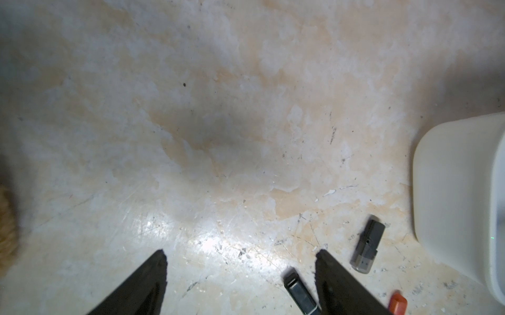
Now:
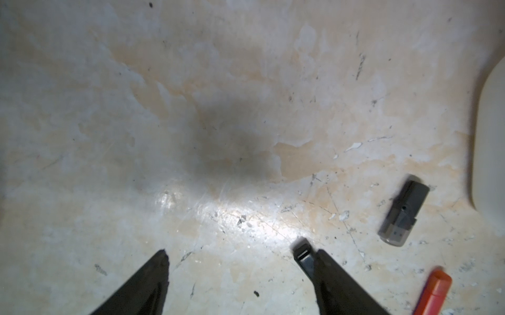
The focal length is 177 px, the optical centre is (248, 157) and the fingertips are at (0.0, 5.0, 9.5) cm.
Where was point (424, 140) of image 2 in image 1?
[379, 188]
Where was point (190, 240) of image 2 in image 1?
[197, 271]
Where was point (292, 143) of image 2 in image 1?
[284, 189]
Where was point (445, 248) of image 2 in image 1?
[400, 274]
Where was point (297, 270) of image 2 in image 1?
[286, 297]
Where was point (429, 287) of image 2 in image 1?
[391, 308]
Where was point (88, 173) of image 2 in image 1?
[114, 211]
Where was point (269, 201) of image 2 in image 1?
[265, 236]
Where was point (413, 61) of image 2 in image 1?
[368, 133]
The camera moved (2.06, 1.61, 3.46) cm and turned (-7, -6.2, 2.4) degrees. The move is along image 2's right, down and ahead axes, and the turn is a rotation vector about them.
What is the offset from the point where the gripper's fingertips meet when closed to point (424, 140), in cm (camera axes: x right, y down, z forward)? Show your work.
In image 1: (379, 188)
Lens distortion: small, but non-square pixels can throw off triangulation
Estimated depth ≈ 14.3 cm
Right of the camera = (x - centre x) × depth / focal length = (424 - 248) × 14.3 / 177 = 14.2 cm
Down from the camera = (y - centre y) × depth / focal length = (140 - 157) × 14.3 / 177 = -1.4 cm
Offset = (right, down, depth) - fingertips = (14.2, -1.4, 14.3) - (0.0, 5.0, 9.5) = (14.2, -6.4, 4.8) cm
Would the fingertips close on that exact spot? no
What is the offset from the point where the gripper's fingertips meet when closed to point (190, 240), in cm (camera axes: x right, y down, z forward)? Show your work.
In image 1: (197, 271)
Lens distortion: small
Without the rotation = (197, 271) rotated by (7, 6.2, -2.4) degrees = (224, 242)
Parallax in x = 224 - 190 = 34 px
Pixels from centre = 224 - 248 = -24 px
Depth = (focal length × move right - pixels from centre × move ahead) / parallax = (177 × 2.06 - (-24) × 3.46) / 34 = (364.62 - (-83.04)) / 34 = 447.66 / 34 = 13.2 cm
Right of the camera ≈ -4.3 cm
Down from the camera ≈ 5.8 cm
Offset = (right, down, depth) - fingertips = (-4.3, 5.8, 13.2) - (0.0, 5.0, 9.5) = (-4.3, 0.8, 3.7) cm
Would the fingertips close on that exact spot? no
